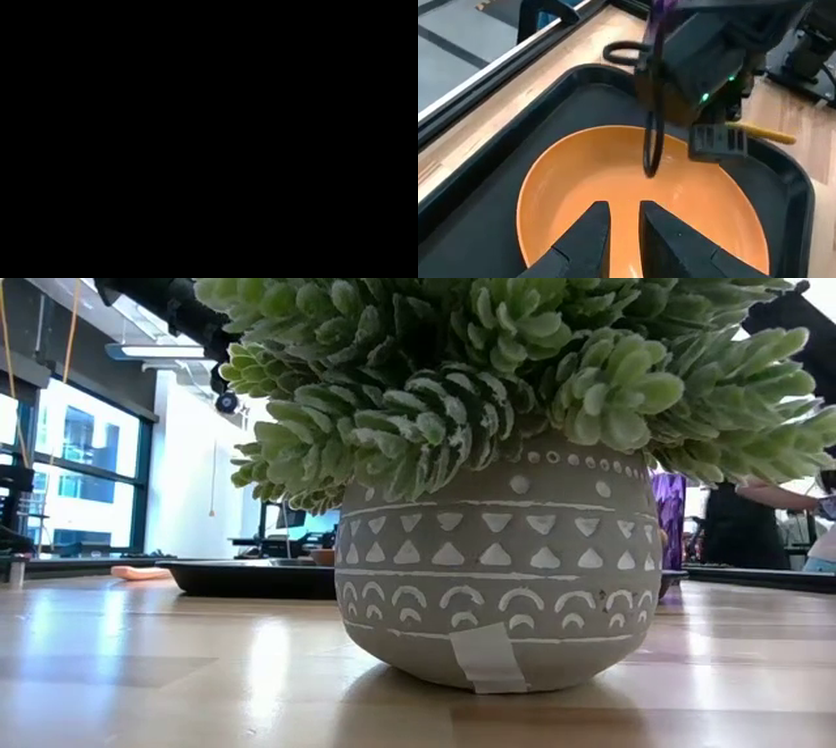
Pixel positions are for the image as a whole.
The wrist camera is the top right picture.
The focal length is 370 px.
Projected onto the approach axis, the distance from the fingertips to the black tray at pixel (514,145) comes to 30.2 cm.
To center on the black tray at pixel (514,145), the arm must translate left.
